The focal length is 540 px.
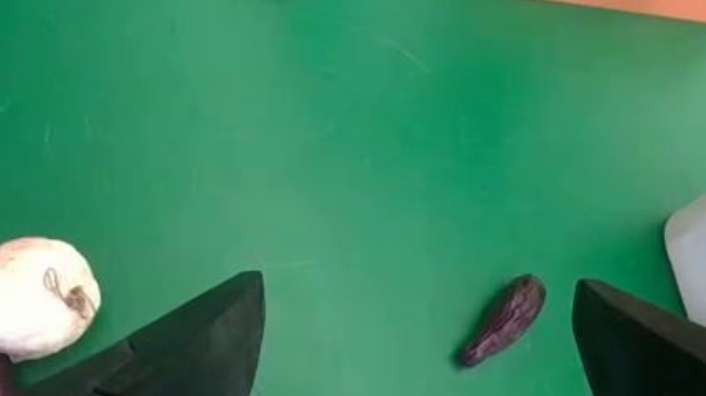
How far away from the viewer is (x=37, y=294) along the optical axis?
19.0cm

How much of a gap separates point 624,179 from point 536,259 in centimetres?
9.4

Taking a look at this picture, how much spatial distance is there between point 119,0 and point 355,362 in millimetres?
230

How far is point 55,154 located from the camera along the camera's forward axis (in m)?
0.25

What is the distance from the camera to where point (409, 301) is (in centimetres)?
26.5

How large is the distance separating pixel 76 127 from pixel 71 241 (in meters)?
0.06

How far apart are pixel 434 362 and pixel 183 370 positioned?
205mm

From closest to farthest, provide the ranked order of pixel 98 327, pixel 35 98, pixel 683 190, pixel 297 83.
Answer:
1. pixel 98 327
2. pixel 35 98
3. pixel 297 83
4. pixel 683 190

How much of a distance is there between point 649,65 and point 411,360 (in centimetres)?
29.0

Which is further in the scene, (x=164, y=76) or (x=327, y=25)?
(x=327, y=25)

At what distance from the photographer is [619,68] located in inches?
14.66

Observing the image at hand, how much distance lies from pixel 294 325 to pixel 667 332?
18.9cm

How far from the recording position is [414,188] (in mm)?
292

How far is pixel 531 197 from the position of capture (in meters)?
0.31

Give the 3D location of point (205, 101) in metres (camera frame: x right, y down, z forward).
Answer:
(-0.078, -0.051, 0.283)

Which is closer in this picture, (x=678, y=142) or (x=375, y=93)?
(x=375, y=93)

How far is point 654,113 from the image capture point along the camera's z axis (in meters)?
0.36

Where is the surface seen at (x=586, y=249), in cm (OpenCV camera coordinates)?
(13.6, 3.0, 30.3)

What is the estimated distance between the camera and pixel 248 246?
0.26 meters

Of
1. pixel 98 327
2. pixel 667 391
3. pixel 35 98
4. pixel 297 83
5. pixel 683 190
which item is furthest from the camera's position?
pixel 683 190

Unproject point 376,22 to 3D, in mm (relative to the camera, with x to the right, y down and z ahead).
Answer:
(15, -111, 334)

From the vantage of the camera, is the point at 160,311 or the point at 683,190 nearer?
the point at 160,311

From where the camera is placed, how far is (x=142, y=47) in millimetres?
287
